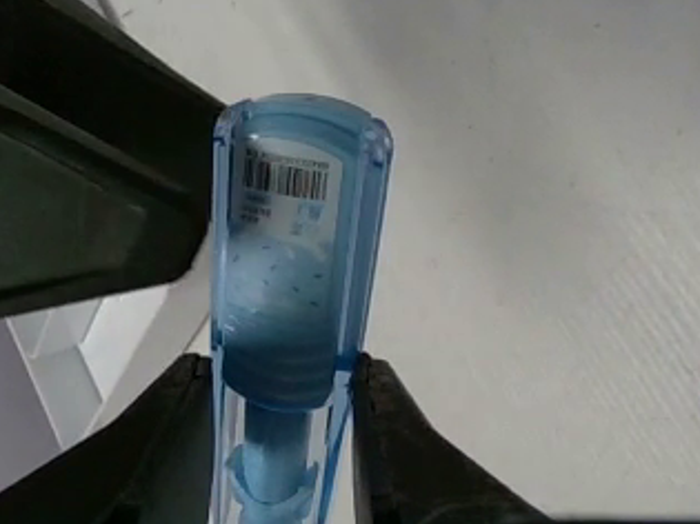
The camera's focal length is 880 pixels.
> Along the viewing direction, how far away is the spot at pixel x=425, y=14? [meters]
0.32
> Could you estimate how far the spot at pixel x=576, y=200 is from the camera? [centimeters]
29
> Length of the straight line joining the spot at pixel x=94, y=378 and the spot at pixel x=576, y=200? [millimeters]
468
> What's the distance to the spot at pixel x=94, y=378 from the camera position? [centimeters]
65
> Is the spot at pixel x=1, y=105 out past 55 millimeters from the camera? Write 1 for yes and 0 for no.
1
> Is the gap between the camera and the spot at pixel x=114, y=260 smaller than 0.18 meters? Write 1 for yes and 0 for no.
1
